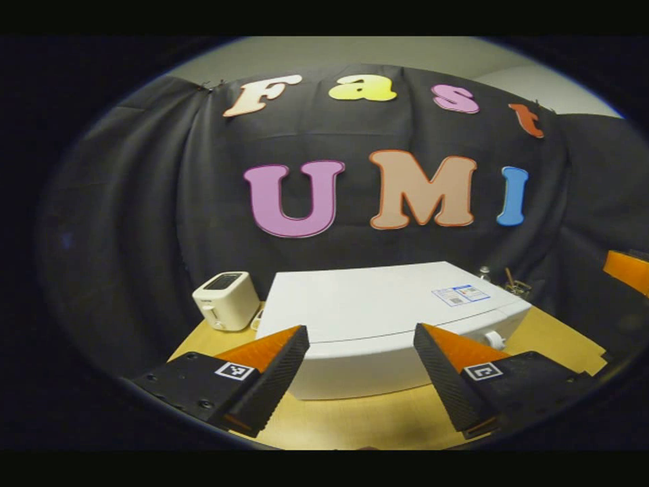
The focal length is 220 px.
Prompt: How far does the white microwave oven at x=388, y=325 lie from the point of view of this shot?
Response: approx. 239 mm

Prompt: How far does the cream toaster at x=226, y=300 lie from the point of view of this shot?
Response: approx. 496 mm

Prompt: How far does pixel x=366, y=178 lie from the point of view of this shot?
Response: approx. 577 mm

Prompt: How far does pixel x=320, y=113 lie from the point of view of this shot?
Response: approx. 543 mm

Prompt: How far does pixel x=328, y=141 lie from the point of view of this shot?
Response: approx. 563 mm

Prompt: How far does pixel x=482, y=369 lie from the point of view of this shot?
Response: approx. 60 mm

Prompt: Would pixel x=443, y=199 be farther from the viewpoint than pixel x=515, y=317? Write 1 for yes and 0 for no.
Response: 1

